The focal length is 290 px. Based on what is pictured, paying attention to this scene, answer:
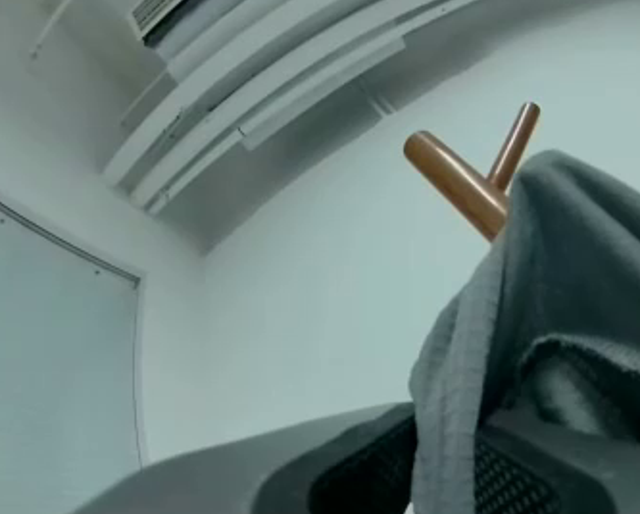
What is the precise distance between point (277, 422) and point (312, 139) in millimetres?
1153

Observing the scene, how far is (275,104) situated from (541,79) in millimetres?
1003

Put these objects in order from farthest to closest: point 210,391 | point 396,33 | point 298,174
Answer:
point 298,174
point 210,391
point 396,33

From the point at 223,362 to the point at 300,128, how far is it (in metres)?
1.10

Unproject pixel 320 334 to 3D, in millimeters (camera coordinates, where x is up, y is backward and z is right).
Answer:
(-232, -885, -6)

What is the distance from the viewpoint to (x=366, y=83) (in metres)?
1.28

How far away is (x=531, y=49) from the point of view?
2.733ft

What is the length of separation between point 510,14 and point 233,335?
6.297 ft

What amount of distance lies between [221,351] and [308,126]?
1.07 meters

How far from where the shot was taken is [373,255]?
0.88m

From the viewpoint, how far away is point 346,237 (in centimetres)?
97.6

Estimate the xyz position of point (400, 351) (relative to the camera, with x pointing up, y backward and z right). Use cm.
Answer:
(-24.8, -71.3, 19.9)

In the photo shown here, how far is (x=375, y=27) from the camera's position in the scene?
0.91 meters

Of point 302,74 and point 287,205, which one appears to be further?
point 287,205

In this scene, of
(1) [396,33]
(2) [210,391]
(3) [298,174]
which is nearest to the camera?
(1) [396,33]

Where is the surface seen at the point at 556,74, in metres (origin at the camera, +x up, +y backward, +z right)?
(0.715, -0.728, 0.811)

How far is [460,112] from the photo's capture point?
0.91 meters

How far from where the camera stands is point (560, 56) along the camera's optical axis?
742 millimetres

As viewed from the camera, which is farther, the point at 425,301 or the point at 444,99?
the point at 444,99

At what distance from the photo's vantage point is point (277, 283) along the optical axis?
108.4 centimetres

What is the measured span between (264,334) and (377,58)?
1.13 metres

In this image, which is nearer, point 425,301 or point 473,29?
point 425,301

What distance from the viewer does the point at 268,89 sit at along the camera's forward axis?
1.03 m
